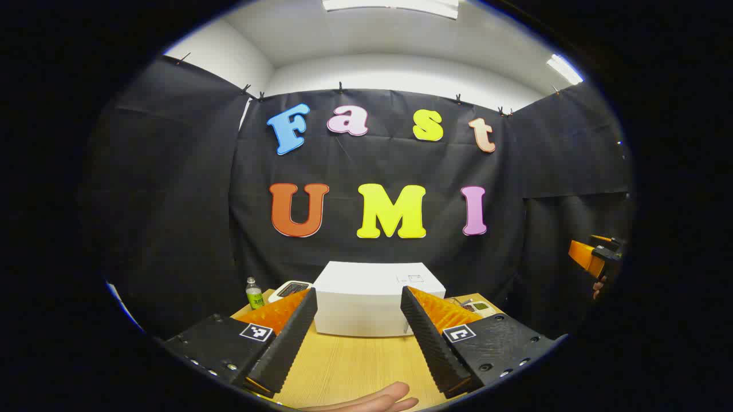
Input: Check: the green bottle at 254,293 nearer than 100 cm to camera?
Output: yep
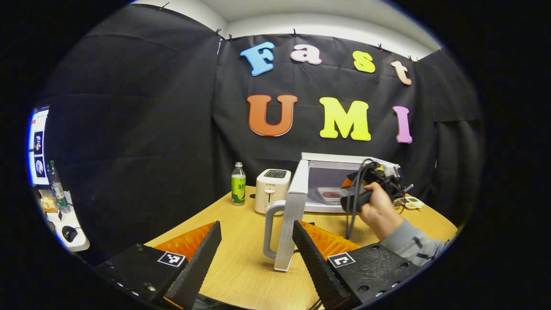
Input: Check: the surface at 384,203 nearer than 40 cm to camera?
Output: yep
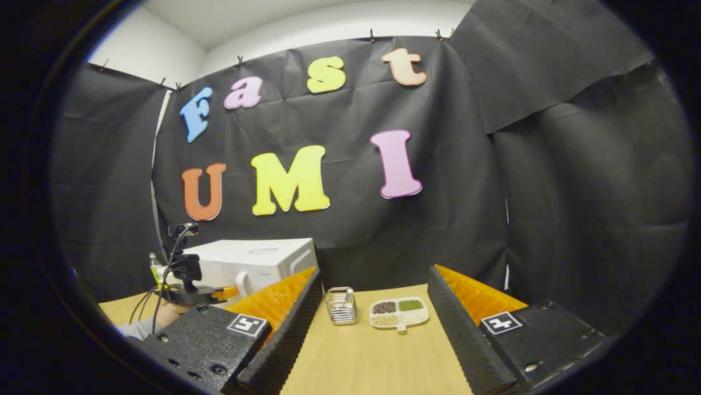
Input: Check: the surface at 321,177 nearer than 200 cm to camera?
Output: yep
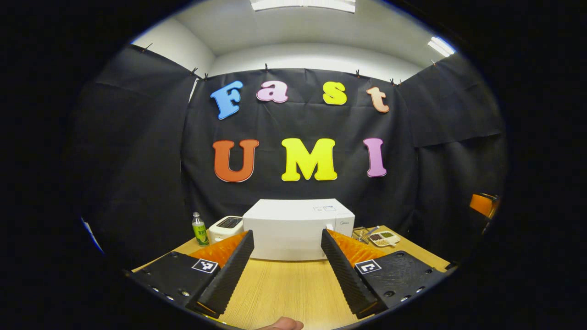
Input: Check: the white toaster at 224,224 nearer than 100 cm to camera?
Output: yep
